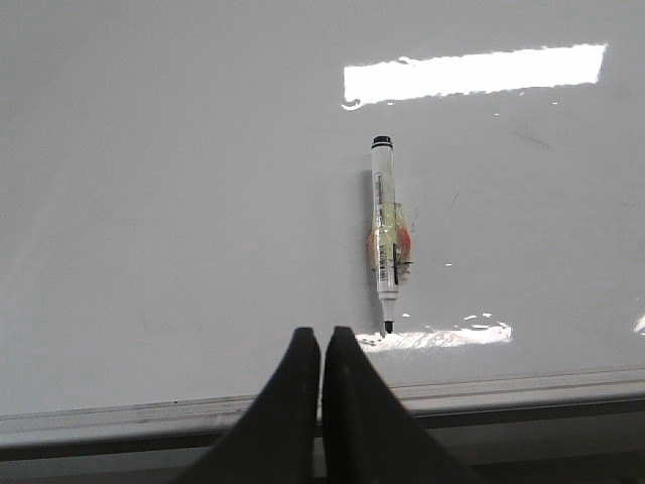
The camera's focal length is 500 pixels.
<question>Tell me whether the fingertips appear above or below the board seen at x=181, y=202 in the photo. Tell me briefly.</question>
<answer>The fingertips appear below the board seen at x=181, y=202 in the photo.</answer>
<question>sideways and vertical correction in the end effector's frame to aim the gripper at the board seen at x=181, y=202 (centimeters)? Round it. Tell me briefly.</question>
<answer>The gripper should go 10 cm left and 4 cm down.</answer>
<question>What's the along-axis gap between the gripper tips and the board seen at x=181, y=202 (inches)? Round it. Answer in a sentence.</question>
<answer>Along where the gripper points, the separation between its tips and the board seen at x=181, y=202 is 10 in.</answer>
